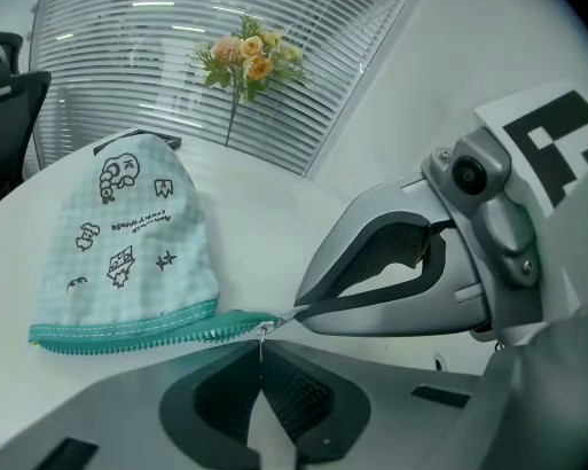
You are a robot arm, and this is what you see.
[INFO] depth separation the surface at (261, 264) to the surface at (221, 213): 3 cm.
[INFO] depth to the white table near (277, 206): 31 cm.
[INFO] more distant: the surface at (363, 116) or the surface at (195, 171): The surface at (363, 116).
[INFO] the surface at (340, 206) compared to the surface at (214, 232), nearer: The surface at (214, 232).
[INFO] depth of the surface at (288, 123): 44 cm.
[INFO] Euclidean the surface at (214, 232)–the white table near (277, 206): 15 cm.
